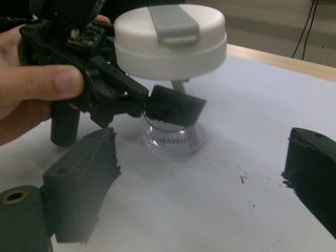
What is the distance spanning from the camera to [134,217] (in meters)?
0.169

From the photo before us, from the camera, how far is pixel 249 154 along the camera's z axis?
0.679 feet

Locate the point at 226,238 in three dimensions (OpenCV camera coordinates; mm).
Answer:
(39, 76, 151)

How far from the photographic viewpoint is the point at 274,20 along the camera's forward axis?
4.171 feet

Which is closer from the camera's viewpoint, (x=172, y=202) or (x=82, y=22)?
(x=82, y=22)

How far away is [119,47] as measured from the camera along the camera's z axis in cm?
15.4

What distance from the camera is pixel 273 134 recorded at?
22.6cm

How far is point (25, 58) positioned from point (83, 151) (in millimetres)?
121

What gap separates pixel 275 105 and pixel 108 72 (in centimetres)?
20.2

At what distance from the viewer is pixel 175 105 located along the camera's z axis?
0.489ft

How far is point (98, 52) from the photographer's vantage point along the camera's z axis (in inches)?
6.60

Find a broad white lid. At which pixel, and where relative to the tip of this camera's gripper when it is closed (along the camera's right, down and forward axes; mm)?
(170, 35), offset (-13, -59, 21)

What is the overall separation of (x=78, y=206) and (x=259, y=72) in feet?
1.067

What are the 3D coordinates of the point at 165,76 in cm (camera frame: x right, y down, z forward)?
(-0.1, -3.2, 14.7)

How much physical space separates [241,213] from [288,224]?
0.032 meters

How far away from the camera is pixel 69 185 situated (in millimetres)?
65

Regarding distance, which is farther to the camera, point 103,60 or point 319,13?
point 319,13

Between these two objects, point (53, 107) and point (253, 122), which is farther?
point (253, 122)
